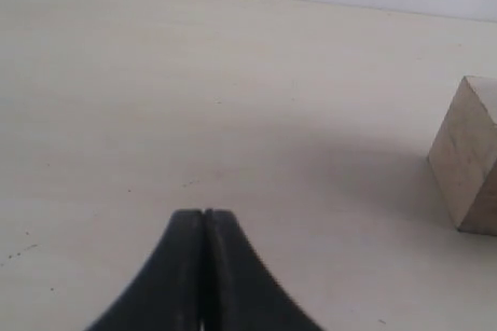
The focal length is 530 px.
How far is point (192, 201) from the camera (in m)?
0.36
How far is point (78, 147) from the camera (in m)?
0.40
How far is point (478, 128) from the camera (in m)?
0.34
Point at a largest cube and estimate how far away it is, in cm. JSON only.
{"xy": [488, 157], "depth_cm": 32.8}
